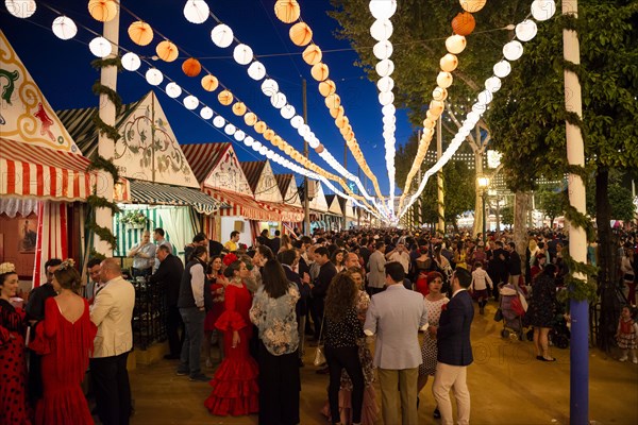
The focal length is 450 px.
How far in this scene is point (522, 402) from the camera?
5.77 metres

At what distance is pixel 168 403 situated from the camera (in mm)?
5797

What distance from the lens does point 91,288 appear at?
20.4 feet

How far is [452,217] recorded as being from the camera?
43.5m

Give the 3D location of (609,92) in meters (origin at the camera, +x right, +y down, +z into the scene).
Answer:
(4.11, -1.69, 6.37)

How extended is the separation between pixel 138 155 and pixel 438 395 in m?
9.08

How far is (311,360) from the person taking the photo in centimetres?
762

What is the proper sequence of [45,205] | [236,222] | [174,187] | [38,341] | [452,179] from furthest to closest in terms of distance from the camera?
[452,179] → [236,222] → [174,187] → [45,205] → [38,341]

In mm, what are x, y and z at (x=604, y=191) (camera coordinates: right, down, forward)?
(5178, -376, 8172)

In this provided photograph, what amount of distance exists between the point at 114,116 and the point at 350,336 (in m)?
3.96

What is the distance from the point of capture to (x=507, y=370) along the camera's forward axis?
701 centimetres

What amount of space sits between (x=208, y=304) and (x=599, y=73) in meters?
6.59

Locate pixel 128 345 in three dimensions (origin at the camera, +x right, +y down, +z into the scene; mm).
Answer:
(-2005, 1402, 4734)

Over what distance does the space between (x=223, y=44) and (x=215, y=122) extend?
5.29 m

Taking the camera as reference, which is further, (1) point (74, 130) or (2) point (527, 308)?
(1) point (74, 130)

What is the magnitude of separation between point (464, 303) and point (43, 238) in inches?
270

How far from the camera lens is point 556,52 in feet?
22.9

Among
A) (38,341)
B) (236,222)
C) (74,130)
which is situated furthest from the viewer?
(236,222)

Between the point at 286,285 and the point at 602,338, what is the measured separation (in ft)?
20.9

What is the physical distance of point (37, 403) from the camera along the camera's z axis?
14.0ft

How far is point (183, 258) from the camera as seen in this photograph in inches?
542

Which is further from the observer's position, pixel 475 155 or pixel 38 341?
pixel 475 155

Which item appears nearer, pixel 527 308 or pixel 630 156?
pixel 630 156
